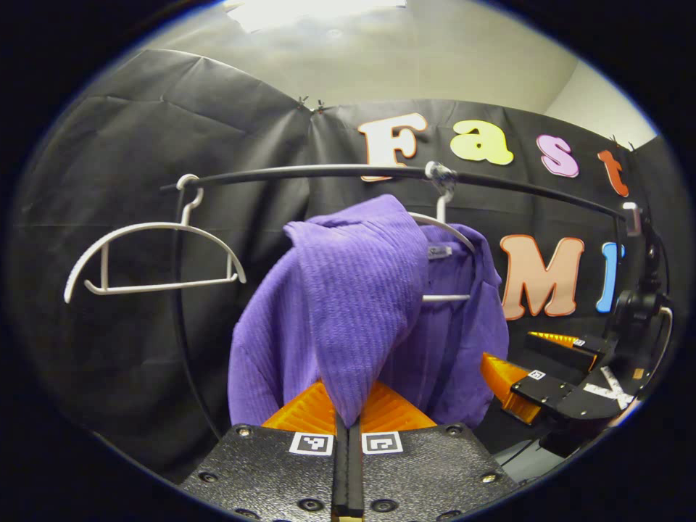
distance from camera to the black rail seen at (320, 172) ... 26.4 cm
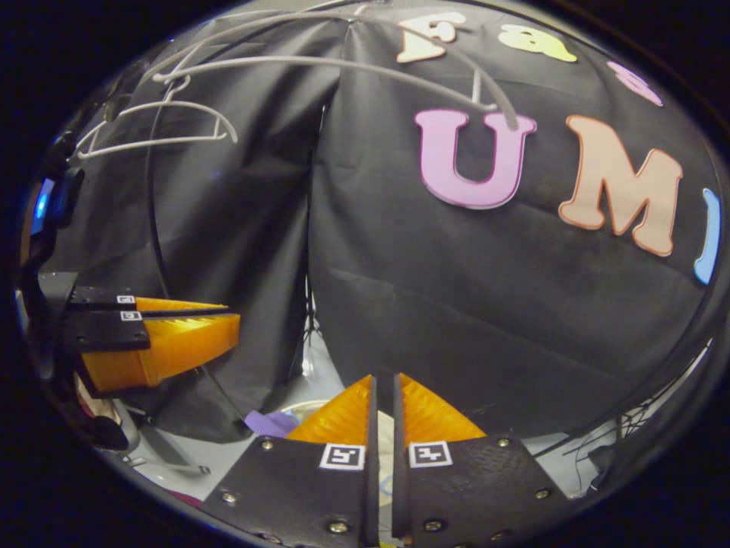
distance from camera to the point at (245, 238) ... 58.6 cm
